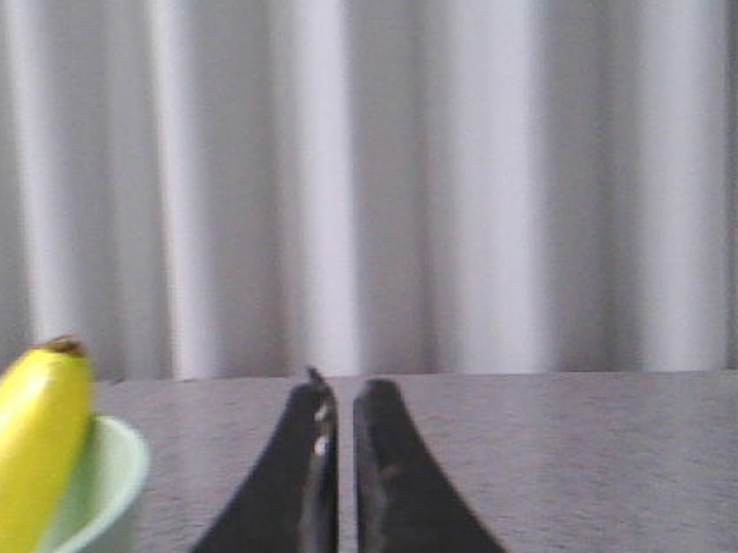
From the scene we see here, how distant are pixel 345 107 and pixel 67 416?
0.411 meters

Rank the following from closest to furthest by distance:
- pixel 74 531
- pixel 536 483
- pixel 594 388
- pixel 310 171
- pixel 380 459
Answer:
pixel 380 459 < pixel 74 531 < pixel 536 483 < pixel 594 388 < pixel 310 171

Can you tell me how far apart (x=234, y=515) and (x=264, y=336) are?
0.677 meters

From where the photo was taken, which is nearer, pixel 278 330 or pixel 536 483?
pixel 536 483

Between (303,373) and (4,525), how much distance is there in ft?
1.494

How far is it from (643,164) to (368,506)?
624 millimetres

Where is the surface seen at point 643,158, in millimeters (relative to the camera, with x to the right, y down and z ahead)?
(209, -90, 663)

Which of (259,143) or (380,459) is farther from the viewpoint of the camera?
(259,143)

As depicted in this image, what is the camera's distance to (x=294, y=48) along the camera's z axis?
0.690 meters

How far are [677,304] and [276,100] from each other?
357mm

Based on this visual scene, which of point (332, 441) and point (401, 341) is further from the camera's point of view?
point (401, 341)

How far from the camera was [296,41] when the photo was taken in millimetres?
688

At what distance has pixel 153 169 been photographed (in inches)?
28.93

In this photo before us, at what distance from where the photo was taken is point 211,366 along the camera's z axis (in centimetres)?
75.3

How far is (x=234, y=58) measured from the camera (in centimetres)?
70.3

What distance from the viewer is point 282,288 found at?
0.749 meters

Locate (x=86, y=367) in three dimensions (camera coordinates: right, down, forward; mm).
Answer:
(-112, 36, 341)

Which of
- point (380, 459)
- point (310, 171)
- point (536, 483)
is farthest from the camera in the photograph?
point (310, 171)

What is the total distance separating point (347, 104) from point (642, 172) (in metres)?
0.234

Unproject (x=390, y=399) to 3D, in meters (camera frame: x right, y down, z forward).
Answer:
(0.003, 0.015, 0.108)

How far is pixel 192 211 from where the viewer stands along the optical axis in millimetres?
723

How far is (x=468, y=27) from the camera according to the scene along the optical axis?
26.39 inches

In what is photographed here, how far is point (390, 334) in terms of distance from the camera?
2.388ft
